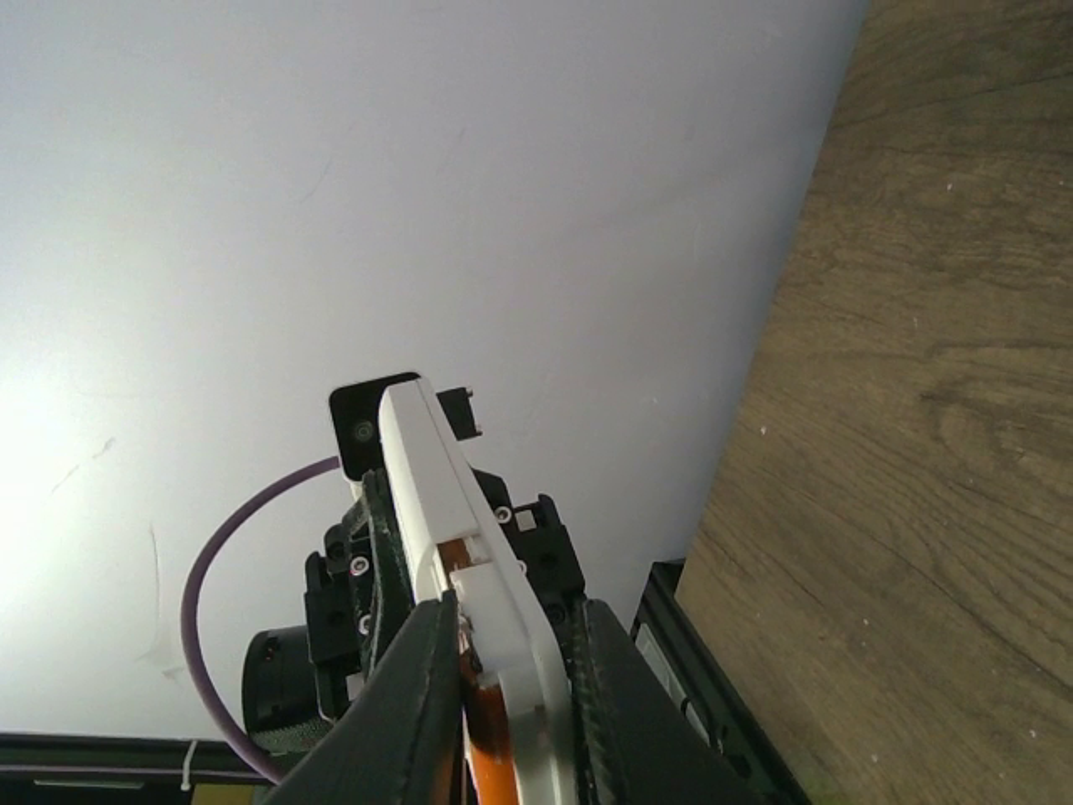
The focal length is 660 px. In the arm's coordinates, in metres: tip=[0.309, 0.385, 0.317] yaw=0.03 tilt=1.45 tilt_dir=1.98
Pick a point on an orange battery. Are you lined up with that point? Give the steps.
Orange battery: pixel (488, 750)
Where the gripper would land, going straight down: (544, 638)
Offset right in the image ≈ -0.006 m
Offset up in the image ≈ -0.015 m
Image right, in the arm's axes = (cos(yaw), sin(yaw)) = (cos(0.03), sin(0.03)) = (1.000, 0.030)
Image up, in the arm's axes = (-sin(yaw), cos(yaw)) = (-0.030, 1.000)
Move = offset right × image right + offset up × image up = -0.006 × (1.000, 0.030) + (-0.015) × (-0.030, 1.000) = (-0.006, -0.015) m
Target = tip + move = (0.309, 0.385) + (-0.006, -0.015) = (0.303, 0.370) m
Length of the move = √((-0.006)² + (-0.015)²) = 0.016 m
Lined up (within 0.02 m)? 0.016 < 0.02, so yes
